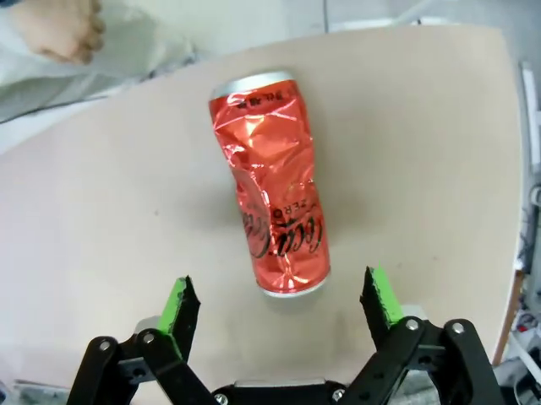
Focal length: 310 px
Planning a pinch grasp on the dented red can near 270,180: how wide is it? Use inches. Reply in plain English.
Side to side, the width of the dented red can near 270,180 is about 1.8 in.
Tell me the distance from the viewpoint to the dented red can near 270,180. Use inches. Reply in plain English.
The distance between the lens and the dented red can near 270,180 is 6.2 in.
